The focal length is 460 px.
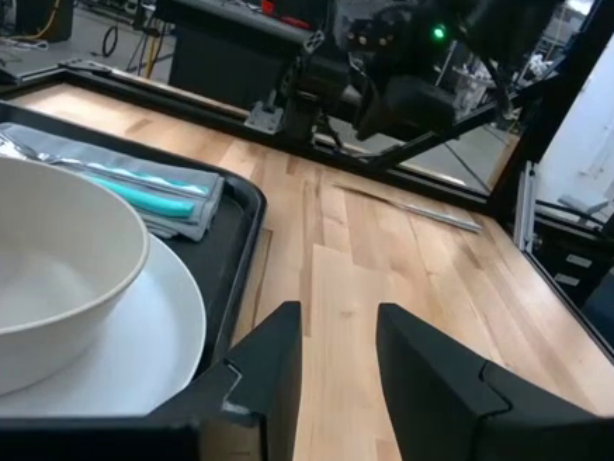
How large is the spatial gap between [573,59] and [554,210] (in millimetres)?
272

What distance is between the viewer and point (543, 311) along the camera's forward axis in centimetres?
52.5

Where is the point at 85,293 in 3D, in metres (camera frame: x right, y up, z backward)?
(-0.140, -0.040, -0.283)

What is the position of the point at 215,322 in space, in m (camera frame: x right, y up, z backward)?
(-0.063, -0.064, -0.311)

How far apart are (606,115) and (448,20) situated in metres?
3.839

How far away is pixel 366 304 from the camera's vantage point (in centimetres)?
42.5

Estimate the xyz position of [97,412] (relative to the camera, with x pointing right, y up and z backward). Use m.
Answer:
(-0.104, -0.091, -0.221)

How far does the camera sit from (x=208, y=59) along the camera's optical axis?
4.002 ft

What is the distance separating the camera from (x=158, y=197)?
0.407m

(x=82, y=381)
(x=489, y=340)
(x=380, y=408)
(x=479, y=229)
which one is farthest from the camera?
(x=479, y=229)

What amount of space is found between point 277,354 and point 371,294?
0.376 metres

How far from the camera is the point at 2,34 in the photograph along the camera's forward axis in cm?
328.8

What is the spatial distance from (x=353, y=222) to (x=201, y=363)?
0.353 meters

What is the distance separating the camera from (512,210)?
801 millimetres

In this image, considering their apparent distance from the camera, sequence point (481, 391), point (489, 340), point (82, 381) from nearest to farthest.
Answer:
1. point (481, 391)
2. point (82, 381)
3. point (489, 340)

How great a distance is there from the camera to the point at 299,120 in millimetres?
739

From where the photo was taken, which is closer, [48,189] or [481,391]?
[481,391]

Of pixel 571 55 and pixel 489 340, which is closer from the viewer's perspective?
pixel 489 340

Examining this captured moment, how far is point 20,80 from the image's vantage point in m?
0.615

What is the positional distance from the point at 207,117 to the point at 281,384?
2.406 feet

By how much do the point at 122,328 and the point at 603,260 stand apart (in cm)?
86.2

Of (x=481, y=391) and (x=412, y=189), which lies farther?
(x=412, y=189)

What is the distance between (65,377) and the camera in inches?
9.10
